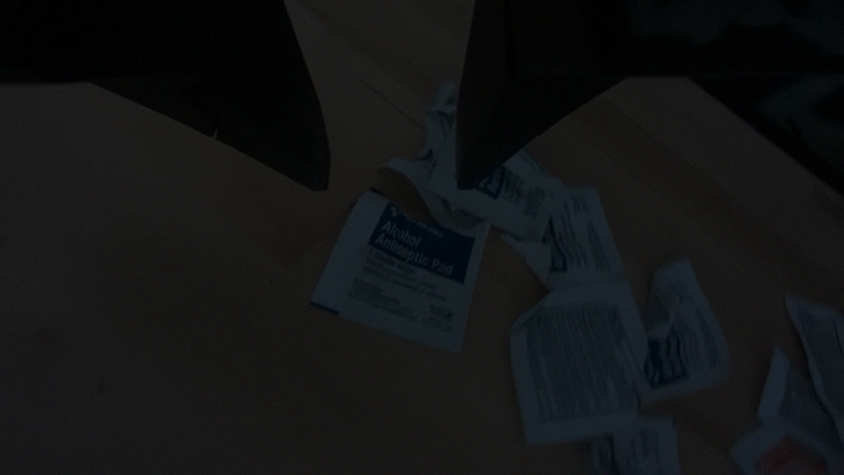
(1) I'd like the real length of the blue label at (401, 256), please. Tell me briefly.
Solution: Approximately 3.4 centimetres.
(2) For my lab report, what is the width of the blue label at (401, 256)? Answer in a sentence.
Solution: That'd be about 1.6 centimetres.
